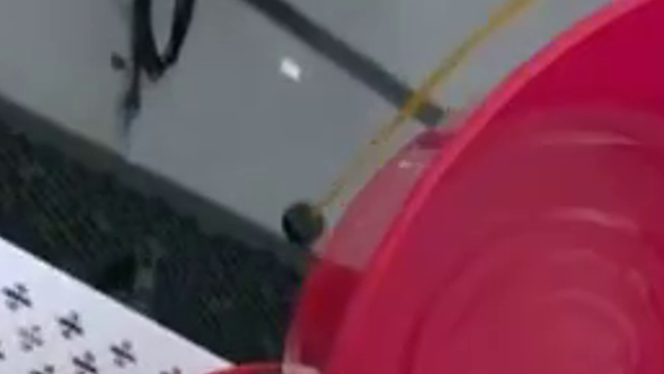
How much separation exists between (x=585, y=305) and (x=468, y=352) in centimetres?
2.2

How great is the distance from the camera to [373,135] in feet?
5.662

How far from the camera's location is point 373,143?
1.692 meters

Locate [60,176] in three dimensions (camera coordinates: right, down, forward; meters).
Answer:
(-0.238, -0.010, 0.709)

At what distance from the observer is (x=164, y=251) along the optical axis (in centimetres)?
74.4

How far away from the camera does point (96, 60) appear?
141.5 cm

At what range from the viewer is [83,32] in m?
1.424

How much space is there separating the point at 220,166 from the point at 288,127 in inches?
7.28

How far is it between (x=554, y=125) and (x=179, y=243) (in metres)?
0.647

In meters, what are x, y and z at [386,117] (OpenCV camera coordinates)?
(0.102, -0.139, 1.768)

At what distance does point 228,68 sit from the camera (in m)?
1.583

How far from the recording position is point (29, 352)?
0.200 metres

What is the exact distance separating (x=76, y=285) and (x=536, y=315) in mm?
124

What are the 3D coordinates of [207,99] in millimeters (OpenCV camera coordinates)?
(-229, -158, 1522)

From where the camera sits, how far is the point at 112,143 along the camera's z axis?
1.365 m

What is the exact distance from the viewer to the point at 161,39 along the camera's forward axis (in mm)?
1492
